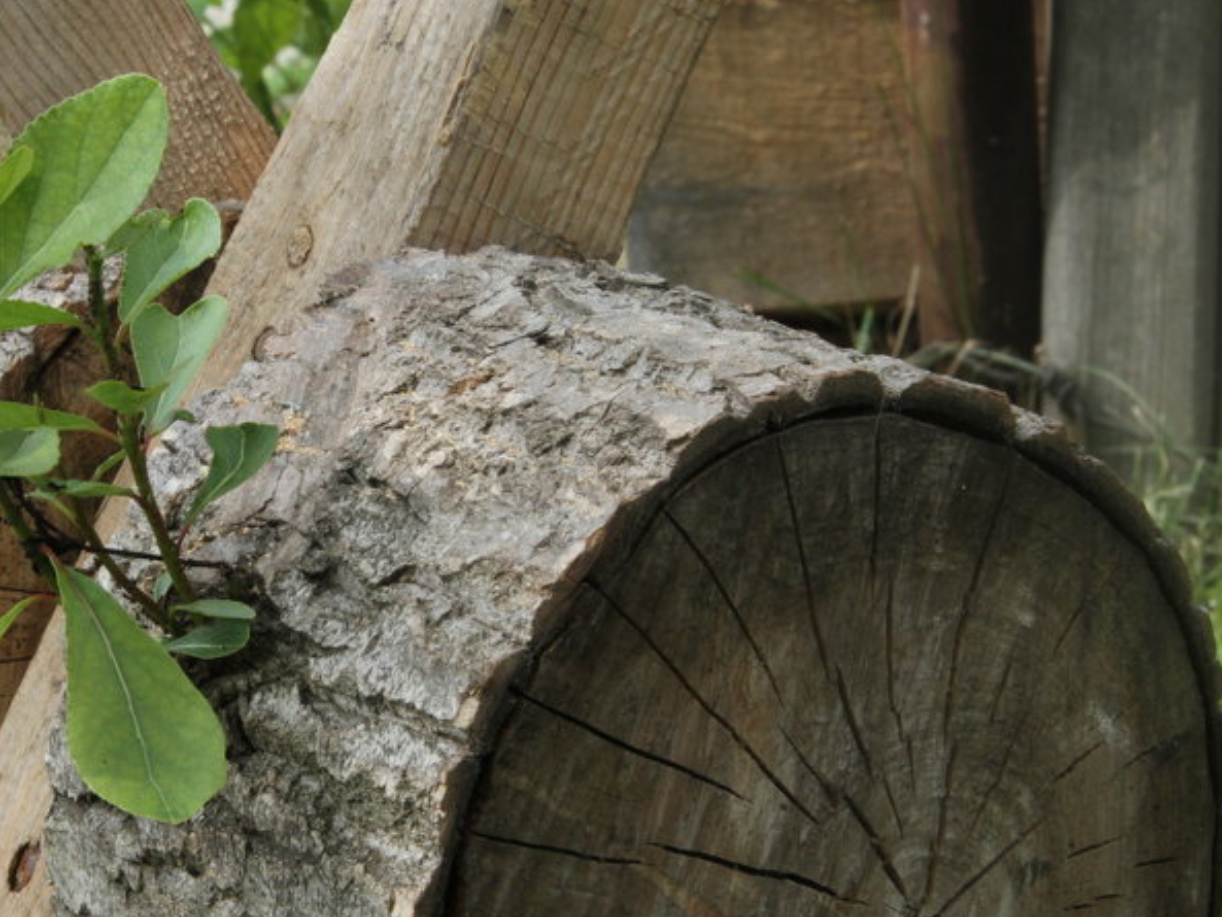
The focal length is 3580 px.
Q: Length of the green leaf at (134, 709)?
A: Probably 73mm.
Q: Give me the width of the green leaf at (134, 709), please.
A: Roughly 35mm.
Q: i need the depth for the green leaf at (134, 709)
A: The camera is 918mm from the green leaf at (134, 709).
